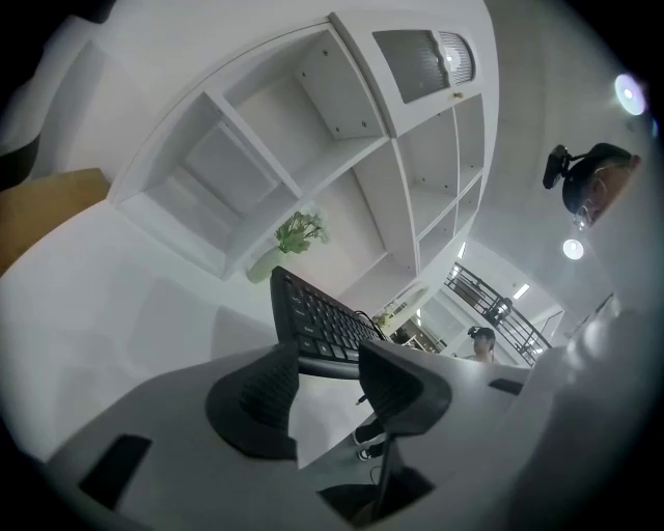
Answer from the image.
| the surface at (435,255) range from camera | 752 millimeters |
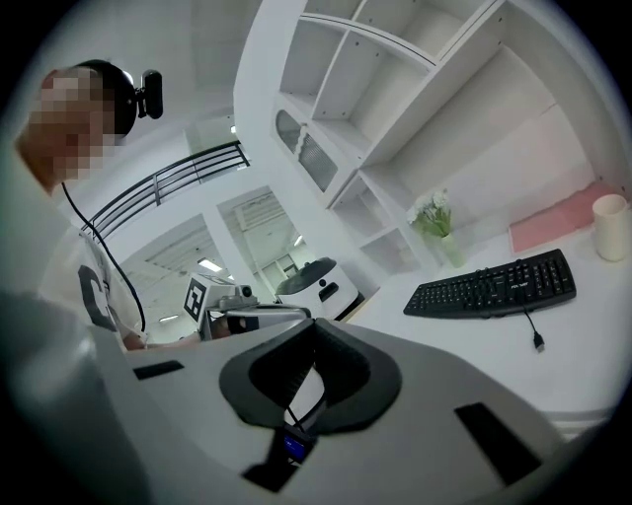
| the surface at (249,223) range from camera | 2944 millimeters |
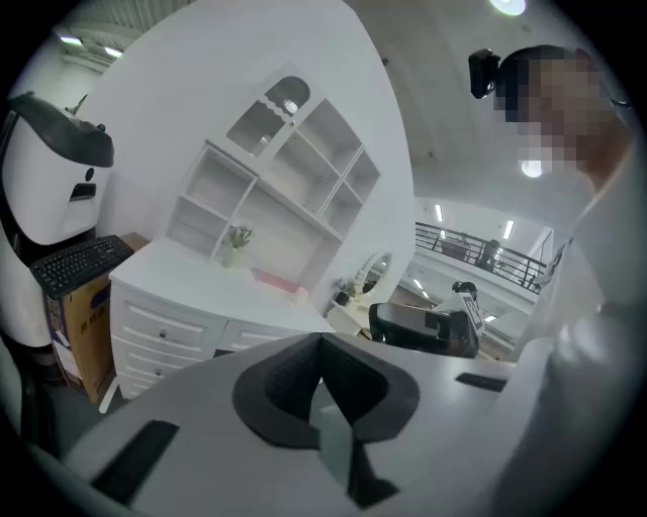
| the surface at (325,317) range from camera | 1583 millimeters |
